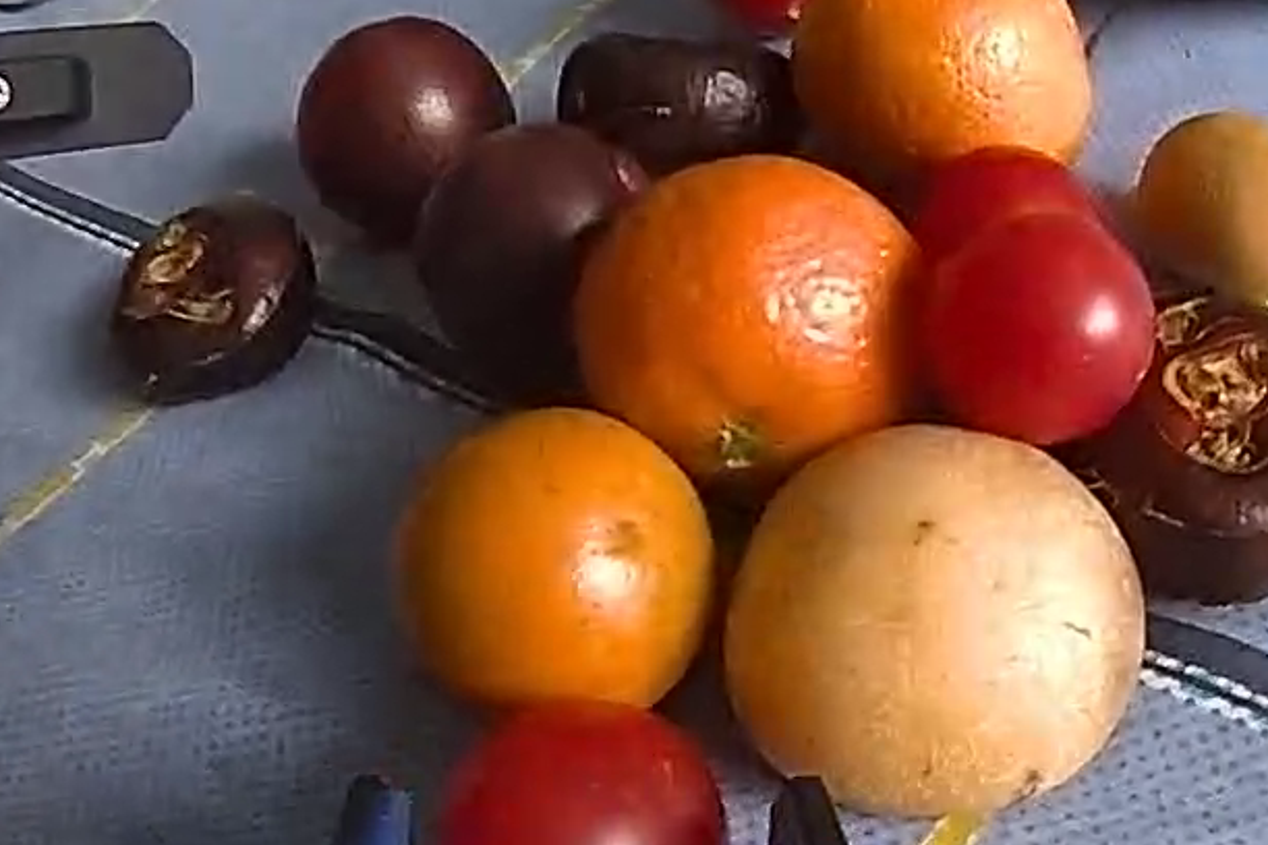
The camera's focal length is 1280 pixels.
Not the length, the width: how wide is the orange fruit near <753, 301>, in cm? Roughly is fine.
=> 4 cm
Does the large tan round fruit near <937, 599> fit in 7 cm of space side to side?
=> yes
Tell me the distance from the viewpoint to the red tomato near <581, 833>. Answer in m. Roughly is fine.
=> 0.12 m
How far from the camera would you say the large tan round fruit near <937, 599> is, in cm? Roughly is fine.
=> 13 cm
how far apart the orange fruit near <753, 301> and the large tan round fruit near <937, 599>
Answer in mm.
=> 41 mm
